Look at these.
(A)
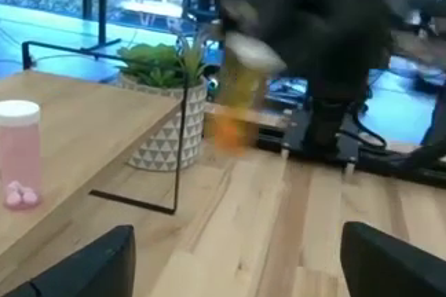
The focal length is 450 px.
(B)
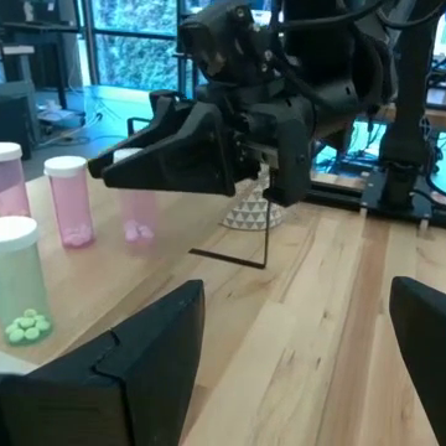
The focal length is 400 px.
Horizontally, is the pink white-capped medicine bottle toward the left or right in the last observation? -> left
